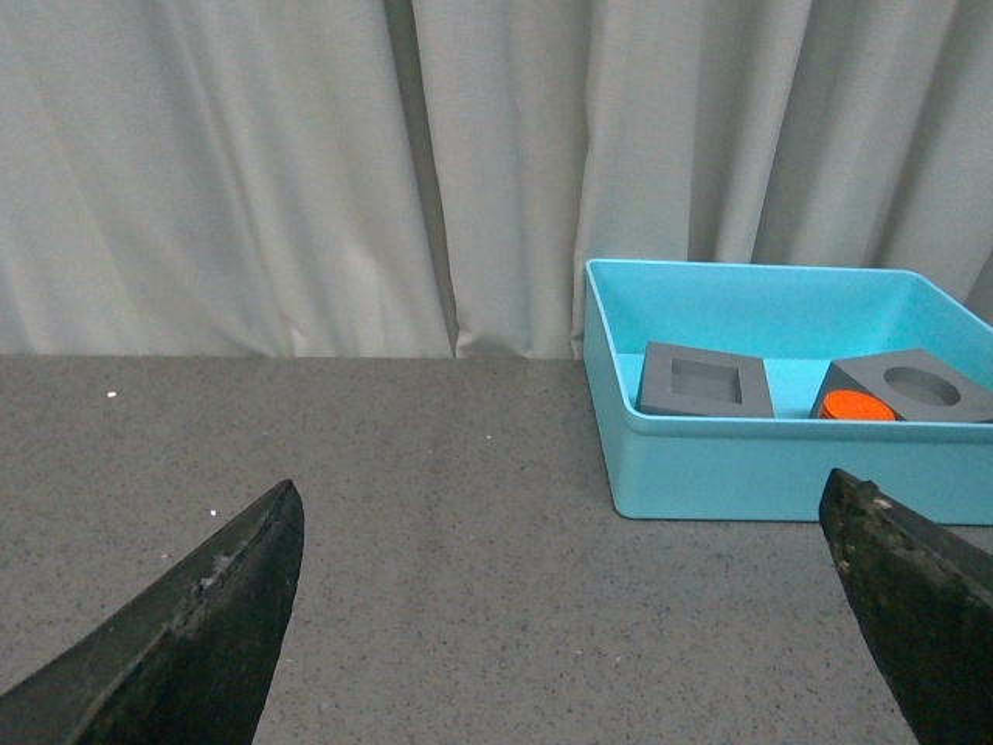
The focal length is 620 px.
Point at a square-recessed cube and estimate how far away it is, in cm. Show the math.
Location: (688, 381)
Edge pixels: (641, 377), (766, 383)
Span in the image = sqrt((766 - 641)**2 + (383 - 377)**2) = 125 px
Actual span ~ 9.4 cm
Depth = focal length * actual span / span in the image = 620 * 9.4 / 125 = 46.6 cm
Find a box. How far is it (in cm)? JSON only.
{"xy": [933, 477], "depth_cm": 41.8}
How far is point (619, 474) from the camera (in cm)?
43.3
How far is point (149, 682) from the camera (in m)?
0.062
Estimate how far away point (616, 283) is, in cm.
58.7
